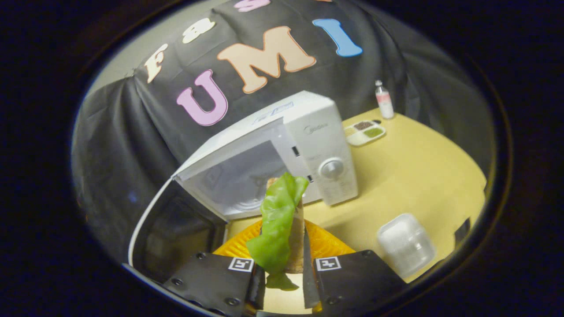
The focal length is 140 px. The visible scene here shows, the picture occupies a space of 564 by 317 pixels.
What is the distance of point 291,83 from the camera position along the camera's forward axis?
0.55 m

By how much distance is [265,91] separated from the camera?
56.9 centimetres

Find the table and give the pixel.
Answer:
(423, 176)

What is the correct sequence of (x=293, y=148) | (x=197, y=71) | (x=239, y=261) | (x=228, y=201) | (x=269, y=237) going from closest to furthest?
1. (x=239, y=261)
2. (x=269, y=237)
3. (x=293, y=148)
4. (x=228, y=201)
5. (x=197, y=71)

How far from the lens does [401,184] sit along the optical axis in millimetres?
265

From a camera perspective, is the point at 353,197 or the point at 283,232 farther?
the point at 353,197

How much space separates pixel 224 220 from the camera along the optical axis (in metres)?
0.40

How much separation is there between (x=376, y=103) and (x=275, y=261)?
832 millimetres

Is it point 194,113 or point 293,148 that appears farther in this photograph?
point 194,113

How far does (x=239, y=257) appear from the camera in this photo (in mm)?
70

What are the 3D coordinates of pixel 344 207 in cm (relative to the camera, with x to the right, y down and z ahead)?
(15.2, 12.8, 30.8)

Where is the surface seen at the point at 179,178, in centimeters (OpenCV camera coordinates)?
(-27.4, 4.9, 29.8)

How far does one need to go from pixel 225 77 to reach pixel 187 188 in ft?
1.88

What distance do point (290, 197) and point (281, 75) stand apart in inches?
24.38

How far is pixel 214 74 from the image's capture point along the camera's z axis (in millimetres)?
500

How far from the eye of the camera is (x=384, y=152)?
38.5 centimetres

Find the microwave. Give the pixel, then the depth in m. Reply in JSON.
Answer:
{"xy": [304, 145], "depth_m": 0.228}

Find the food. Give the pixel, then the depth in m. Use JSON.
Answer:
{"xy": [278, 220], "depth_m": 0.102}

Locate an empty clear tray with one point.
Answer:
[405, 244]

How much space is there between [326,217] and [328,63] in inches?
27.08

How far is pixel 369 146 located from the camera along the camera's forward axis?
0.44 meters
